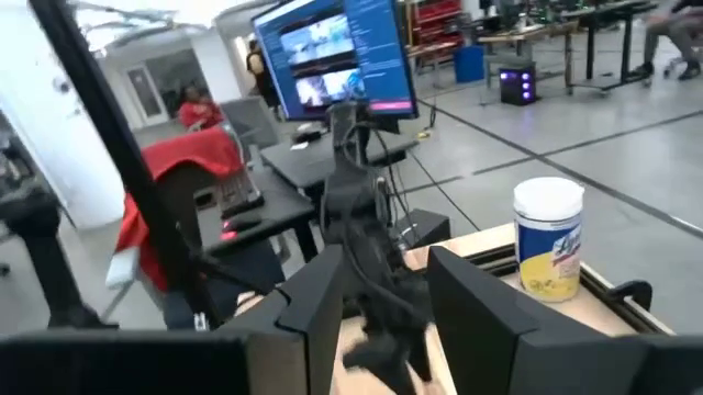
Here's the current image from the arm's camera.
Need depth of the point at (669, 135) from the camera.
3.07 m.
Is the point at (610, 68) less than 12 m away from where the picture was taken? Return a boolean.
True
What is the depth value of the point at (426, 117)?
5.18 m.
